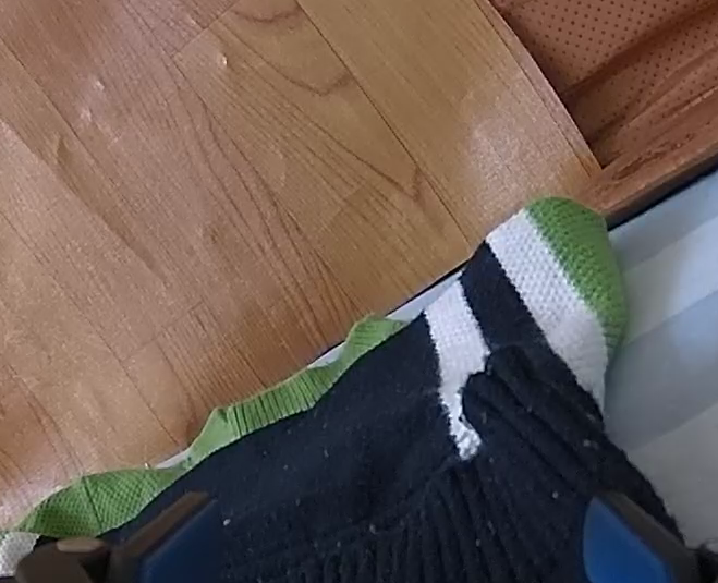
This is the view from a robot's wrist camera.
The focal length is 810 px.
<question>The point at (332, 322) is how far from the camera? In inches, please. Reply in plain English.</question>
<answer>I'd estimate 17.6 inches.</answer>
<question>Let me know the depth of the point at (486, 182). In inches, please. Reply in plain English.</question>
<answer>That's 16.1 inches.</answer>
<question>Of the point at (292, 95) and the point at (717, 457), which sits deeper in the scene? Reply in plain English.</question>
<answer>The point at (292, 95) is further away.</answer>
